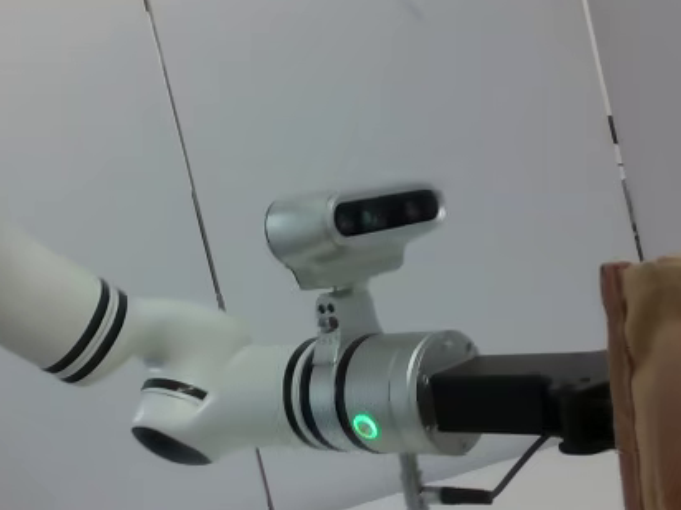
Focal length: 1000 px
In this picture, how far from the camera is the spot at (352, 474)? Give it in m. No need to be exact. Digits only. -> 0.91
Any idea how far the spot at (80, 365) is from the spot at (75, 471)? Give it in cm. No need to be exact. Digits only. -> 32
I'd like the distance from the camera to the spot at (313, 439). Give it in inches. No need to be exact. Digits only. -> 22
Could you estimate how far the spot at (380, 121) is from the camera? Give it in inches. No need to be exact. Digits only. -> 36
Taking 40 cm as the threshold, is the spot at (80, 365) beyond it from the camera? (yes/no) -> yes
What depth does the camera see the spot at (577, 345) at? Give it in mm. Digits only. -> 962
